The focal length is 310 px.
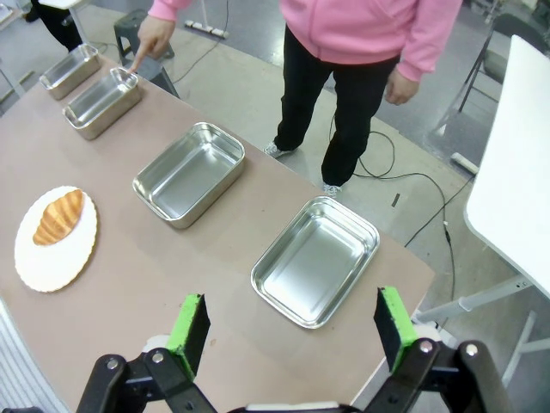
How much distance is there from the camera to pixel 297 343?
435mm

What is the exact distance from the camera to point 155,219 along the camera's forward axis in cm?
52.6

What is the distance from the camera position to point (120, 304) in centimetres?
45.7

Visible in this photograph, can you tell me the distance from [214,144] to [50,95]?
0.617m

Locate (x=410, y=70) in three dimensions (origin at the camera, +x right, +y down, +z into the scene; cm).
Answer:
(31.8, -33.4, 63.1)

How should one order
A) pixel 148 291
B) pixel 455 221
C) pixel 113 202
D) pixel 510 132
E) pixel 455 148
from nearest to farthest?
pixel 148 291 < pixel 113 202 < pixel 510 132 < pixel 455 221 < pixel 455 148

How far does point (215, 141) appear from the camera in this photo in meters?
0.568

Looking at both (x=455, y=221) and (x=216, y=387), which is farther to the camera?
(x=455, y=221)

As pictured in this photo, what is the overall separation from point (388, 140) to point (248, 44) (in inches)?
53.59

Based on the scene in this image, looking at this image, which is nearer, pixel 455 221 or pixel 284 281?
pixel 284 281

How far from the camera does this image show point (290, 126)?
1.402 meters

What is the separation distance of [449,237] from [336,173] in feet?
2.362

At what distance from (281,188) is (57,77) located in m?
0.791

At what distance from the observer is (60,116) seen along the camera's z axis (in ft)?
2.163

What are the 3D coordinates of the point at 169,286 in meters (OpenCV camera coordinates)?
(-0.172, 0.121, 0.473)

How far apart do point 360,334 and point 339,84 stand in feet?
2.567

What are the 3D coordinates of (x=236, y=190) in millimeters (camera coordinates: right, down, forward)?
(-69, -39, 550)

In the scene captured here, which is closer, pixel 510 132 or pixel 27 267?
pixel 27 267

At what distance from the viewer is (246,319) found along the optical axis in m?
0.452

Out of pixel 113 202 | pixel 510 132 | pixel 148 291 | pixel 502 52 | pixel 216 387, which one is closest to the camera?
pixel 216 387

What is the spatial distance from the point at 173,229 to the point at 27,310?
35.5cm

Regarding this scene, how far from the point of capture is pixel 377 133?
1775 millimetres

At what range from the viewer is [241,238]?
1.674 ft
